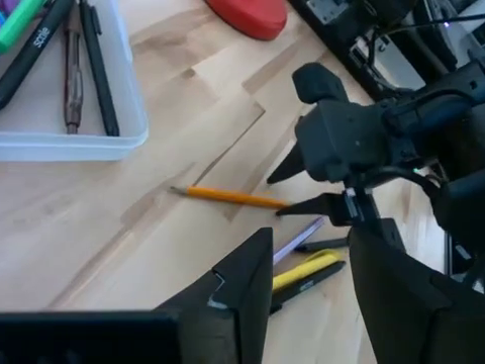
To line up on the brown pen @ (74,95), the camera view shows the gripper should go up.
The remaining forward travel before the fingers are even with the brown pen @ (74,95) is 148 mm.
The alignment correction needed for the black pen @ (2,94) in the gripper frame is 186 mm left and 40 mm up.
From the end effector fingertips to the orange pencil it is 192 mm.
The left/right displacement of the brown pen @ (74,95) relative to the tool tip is 163 mm left.
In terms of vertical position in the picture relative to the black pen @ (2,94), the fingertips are further down.
